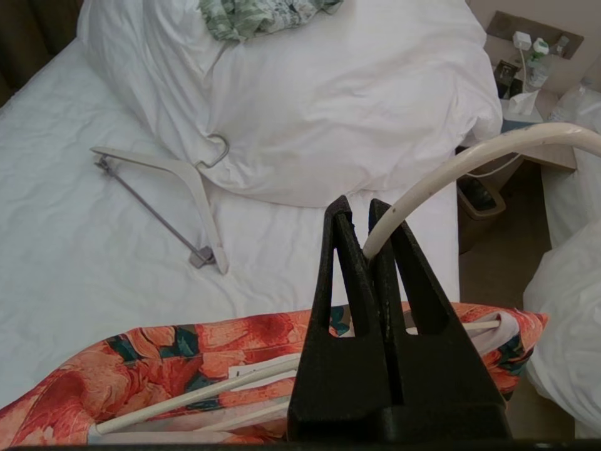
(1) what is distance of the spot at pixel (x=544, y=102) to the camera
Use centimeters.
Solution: 144.6 centimeters
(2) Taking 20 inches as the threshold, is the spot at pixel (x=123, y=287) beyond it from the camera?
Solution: Yes
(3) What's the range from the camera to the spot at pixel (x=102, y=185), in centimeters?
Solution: 96.9 centimeters
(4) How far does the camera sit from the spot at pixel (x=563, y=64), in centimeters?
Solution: 139.8 centimeters
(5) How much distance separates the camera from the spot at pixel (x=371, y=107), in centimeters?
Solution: 88.0 centimeters
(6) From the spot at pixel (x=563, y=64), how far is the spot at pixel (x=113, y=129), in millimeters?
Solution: 1506 millimeters
